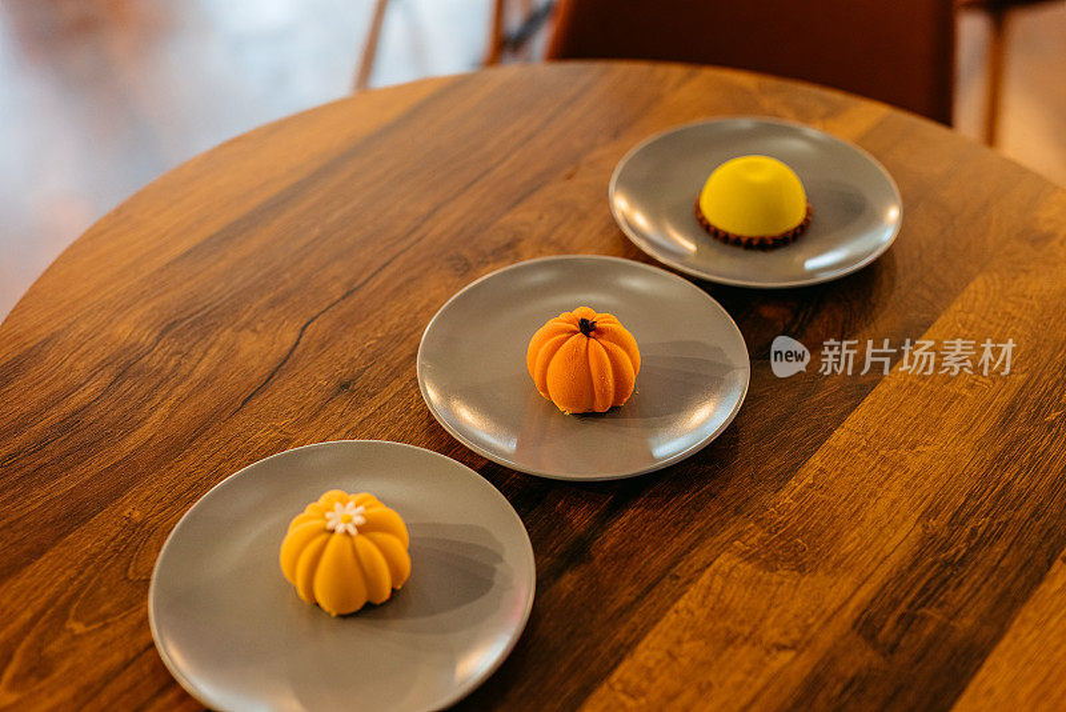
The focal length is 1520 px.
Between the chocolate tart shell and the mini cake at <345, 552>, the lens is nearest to the mini cake.
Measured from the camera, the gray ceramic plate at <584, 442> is 91 centimeters away.
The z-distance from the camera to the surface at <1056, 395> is 96 centimeters.
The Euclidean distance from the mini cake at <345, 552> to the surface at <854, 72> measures 76 centimeters.
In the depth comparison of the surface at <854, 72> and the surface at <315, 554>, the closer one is the surface at <315, 554>.
